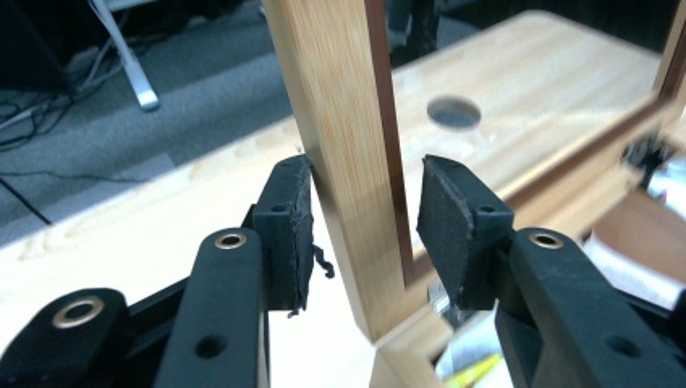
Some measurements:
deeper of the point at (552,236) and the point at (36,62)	The point at (36,62).
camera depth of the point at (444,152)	295 millimetres.
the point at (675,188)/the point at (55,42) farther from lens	The point at (55,42).
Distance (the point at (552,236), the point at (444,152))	229 millimetres.
